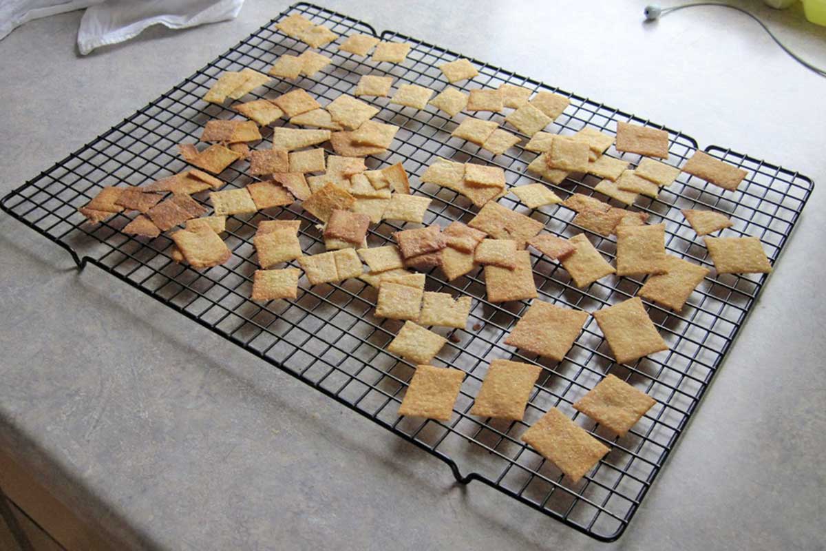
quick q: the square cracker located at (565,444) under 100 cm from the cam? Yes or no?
yes

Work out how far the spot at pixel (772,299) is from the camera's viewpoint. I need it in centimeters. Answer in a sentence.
The distance between the camera and the spot at pixel (772,299) comes out to 67.6 cm.

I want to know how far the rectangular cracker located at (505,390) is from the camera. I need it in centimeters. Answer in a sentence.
From the viewpoint of this photo, the rectangular cracker located at (505,390) is 61.1 cm away.

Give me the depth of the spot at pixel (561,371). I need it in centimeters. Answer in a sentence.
From where the picture was taken, the spot at pixel (561,371) is about 63.1 cm away.

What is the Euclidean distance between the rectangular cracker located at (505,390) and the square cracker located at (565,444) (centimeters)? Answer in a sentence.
The actual distance between the rectangular cracker located at (505,390) and the square cracker located at (565,444) is close to 4.3 cm.

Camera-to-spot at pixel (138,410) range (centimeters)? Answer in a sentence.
Looking through the camera, the spot at pixel (138,410) is about 62.1 cm away.

